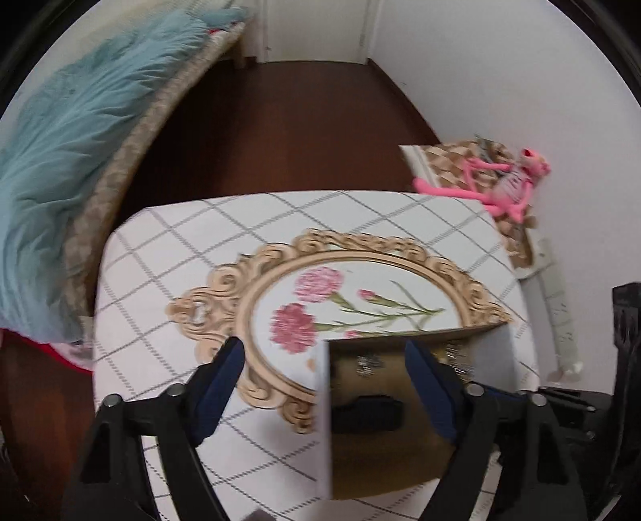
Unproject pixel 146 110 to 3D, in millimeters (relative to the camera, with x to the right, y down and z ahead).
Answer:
(-432, -381, 417)

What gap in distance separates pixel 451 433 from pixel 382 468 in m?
0.177

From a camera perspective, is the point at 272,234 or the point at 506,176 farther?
the point at 506,176

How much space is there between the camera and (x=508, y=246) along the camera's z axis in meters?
0.574

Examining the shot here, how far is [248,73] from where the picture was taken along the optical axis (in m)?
1.434

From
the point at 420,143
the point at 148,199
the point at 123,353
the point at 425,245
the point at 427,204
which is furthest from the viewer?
the point at 420,143

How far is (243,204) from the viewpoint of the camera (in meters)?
0.292

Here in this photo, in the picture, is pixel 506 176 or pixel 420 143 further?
pixel 420 143

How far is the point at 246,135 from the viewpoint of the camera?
103.1 cm

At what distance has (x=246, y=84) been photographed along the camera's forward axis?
1.322 metres

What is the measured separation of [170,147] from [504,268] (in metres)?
1.353

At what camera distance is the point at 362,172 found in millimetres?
971

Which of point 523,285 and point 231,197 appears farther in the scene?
point 523,285

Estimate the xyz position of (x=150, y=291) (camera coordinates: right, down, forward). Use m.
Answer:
(-0.193, 0.032, 0.231)

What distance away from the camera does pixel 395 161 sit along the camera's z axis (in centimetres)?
103.1

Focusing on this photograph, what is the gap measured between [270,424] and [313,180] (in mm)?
867

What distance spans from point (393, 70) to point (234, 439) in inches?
77.25

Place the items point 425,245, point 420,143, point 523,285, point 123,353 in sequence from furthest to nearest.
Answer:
point 420,143 → point 523,285 → point 425,245 → point 123,353

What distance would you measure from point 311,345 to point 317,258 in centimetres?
9.2

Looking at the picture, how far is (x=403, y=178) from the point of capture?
984 mm

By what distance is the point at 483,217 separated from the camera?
12.60 inches

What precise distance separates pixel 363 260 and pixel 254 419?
0.652 ft

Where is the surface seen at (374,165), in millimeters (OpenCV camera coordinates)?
(232, -413, 1000)
